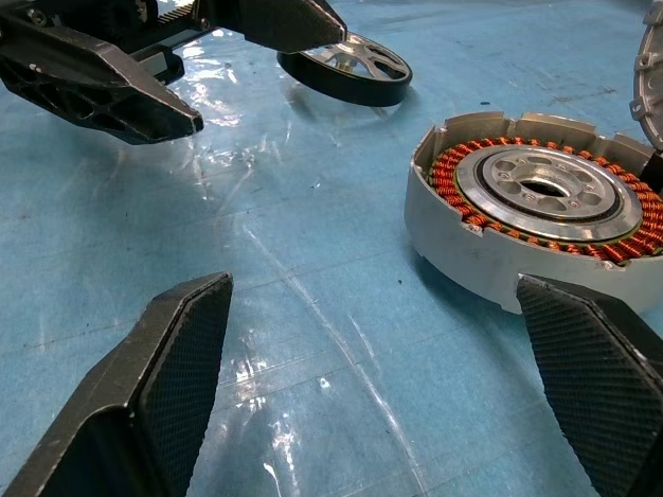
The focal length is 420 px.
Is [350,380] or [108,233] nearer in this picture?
[350,380]

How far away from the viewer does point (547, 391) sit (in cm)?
9.0

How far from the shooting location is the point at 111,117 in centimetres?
12.6

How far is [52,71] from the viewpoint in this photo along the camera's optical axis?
0.390 ft

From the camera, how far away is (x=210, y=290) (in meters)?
0.087

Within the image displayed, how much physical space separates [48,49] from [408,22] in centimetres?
34.6

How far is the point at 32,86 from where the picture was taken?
130 millimetres

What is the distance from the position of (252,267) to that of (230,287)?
0.213 ft

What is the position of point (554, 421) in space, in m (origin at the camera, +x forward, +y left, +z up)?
(0.118, -0.063, -0.049)

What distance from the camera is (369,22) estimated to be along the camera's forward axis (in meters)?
0.390

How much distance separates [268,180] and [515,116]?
16.0 centimetres

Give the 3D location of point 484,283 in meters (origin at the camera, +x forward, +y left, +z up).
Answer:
(0.130, -0.047, -0.011)

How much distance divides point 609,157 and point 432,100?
0.128m

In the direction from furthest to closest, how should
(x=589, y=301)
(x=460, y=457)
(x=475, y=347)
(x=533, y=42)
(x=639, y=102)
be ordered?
1. (x=533, y=42)
2. (x=639, y=102)
3. (x=475, y=347)
4. (x=460, y=457)
5. (x=589, y=301)

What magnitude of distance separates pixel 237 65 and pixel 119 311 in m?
0.227

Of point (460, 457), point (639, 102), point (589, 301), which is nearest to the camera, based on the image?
point (589, 301)

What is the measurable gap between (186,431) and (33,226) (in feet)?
0.511

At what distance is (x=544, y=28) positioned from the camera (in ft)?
1.256

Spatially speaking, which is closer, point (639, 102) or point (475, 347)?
point (475, 347)

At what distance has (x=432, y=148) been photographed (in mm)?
165

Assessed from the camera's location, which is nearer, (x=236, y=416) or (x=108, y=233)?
(x=236, y=416)

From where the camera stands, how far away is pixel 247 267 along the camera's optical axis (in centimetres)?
16.2

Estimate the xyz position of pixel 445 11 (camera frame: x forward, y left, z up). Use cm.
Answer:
(41.8, -11.4, 23.8)
